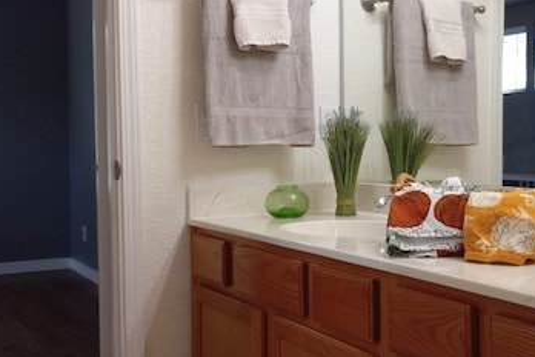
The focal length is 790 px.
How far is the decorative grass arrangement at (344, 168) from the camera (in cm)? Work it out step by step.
Edges: (345, 110), (345, 216)
Real size ~ 32.9 cm
Size in the image = 216 - 110 = 106 px
Depth = focal length * real size / size in the image = 790 * 32.9 / 106 = 245.2 cm
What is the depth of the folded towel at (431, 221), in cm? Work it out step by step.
Edges: (386, 217), (464, 217)
Real size ~ 15.4 cm
Size in the image = 464 - 386 = 78 px
Depth = focal length * real size / size in the image = 790 * 15.4 / 78 = 156.0 cm
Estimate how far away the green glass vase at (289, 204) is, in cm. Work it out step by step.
Edges: (264, 202), (309, 202)
Real size ~ 13.4 cm
Size in the image = 309 - 264 = 45 px
Depth = focal length * real size / size in the image = 790 * 13.4 / 45 = 235.2 cm
